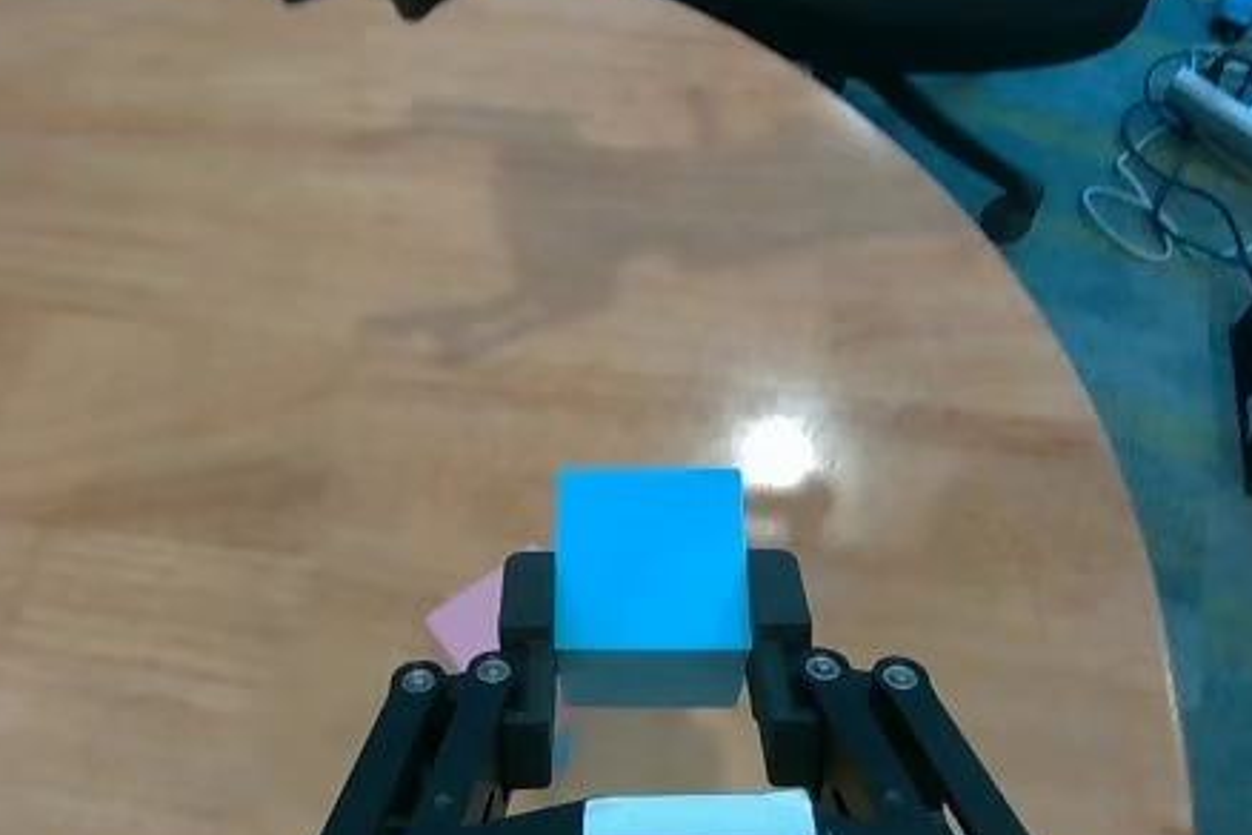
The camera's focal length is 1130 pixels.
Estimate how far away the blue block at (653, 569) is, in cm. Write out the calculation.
Physical size ≈ 3.7 cm
Endpoints: (653, 470), (653, 704)
Apparent size = 704 - 470 = 234 px
Distance = focal length * physical size / apparent size = 1130 * 3.7 / 234 = 17.9 cm
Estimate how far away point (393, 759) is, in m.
0.13
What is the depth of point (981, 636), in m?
0.30
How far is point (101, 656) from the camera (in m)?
0.29
